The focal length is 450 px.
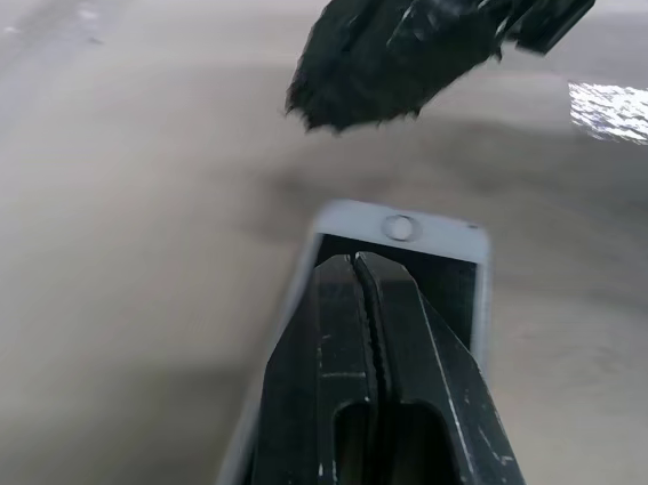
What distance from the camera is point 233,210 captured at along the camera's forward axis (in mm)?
156

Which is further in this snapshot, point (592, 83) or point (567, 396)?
point (592, 83)

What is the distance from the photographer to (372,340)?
67 millimetres

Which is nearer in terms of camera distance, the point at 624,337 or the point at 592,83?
the point at 624,337

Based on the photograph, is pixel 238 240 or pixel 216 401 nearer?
pixel 216 401

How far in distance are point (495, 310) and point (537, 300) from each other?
1.4 cm

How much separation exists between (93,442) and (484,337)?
102 millimetres

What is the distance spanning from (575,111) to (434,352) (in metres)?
0.18

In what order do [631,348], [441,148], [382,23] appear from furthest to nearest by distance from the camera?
[441,148] > [631,348] > [382,23]

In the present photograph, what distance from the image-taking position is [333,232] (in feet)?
0.43

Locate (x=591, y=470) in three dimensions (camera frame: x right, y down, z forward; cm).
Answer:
(6.2, 5.3, 10.3)

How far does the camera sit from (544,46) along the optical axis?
13.1cm

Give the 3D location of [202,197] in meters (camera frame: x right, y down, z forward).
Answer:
(-0.043, -0.016, 0.160)

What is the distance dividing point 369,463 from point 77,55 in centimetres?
25.5

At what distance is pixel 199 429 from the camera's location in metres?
0.11

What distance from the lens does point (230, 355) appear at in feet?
0.40

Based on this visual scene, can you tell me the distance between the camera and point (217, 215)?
154 mm

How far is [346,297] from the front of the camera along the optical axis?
74 millimetres

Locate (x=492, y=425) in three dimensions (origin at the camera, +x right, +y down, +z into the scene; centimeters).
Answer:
(2.2, 2.4, 5.8)

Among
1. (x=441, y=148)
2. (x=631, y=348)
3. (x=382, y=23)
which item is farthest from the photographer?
(x=441, y=148)

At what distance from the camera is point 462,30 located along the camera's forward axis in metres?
0.10

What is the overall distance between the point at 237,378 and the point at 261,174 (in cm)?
8.0

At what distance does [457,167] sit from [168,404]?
129mm
